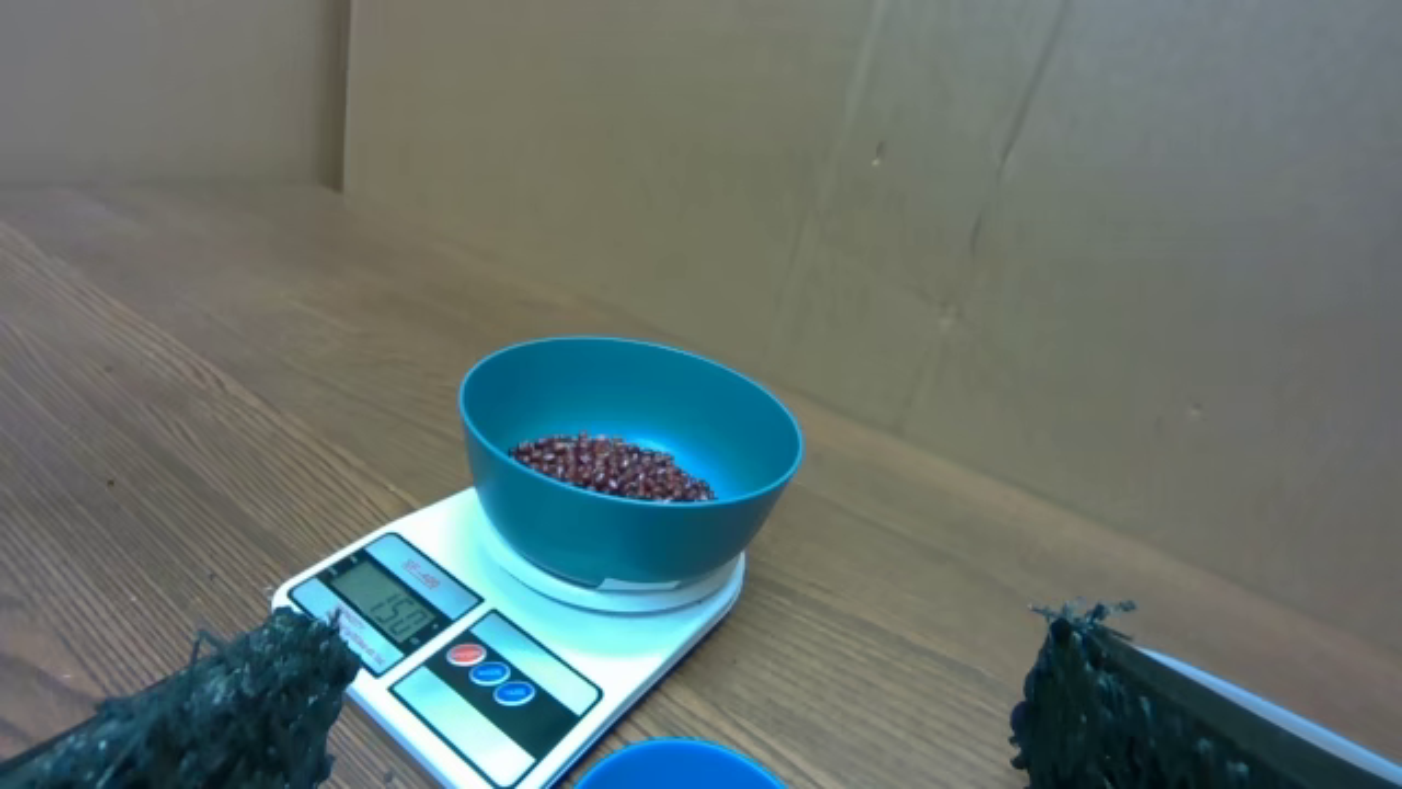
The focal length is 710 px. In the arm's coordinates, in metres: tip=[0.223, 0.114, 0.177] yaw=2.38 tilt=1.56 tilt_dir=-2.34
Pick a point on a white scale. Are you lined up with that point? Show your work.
White scale: pixel (513, 658)
Where the gripper would land if lowered straight down: below the picture
Offset right in the picture ≈ -0.042 m
Offset up in the picture ≈ 0.152 m
Picture right, in the arm's axes = (cos(yaw), sin(yaw)) = (cos(2.38), sin(2.38)) = (-0.724, 0.690)
Picture up, in the arm's axes = (-sin(yaw), cos(yaw)) = (-0.690, -0.724)
Move = offset right × picture right + offset up × picture up = -0.042 × (-0.724, 0.690) + 0.152 × (-0.690, -0.724) = (-0.074, -0.139) m
New position = tip + move = (0.223, 0.114) + (-0.074, -0.139) = (0.149, -0.025) m
Distance to move = √((-0.074)² + (-0.139)²) = 0.157 m
Lined up (within 0.02 m)? 0.157 ≥ 0.02, so no
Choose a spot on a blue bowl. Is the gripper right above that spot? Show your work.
Blue bowl: pixel (629, 391)
Where the gripper would land if lowered straight down: below the picture
Offset right in the picture ≈ -0.017 m
Offset up in the picture ≈ 0.316 m
Picture right, in the arm's axes = (cos(yaw), sin(yaw)) = (cos(2.38), sin(2.38)) = (-0.724, 0.690)
Picture up, in the arm's axes = (-sin(yaw), cos(yaw)) = (-0.690, -0.724)
Move = offset right × picture right + offset up × picture up = -0.017 × (-0.724, 0.690) + 0.316 × (-0.690, -0.724) = (-0.206, -0.241) m
New position = tip + move = (0.223, 0.114) + (-0.206, -0.241) = (0.017, -0.127) m
Distance to move = √((-0.206)² + (-0.241)²) = 0.317 m
Lined up (within 0.02 m)? 0.317 ≥ 0.02, so no
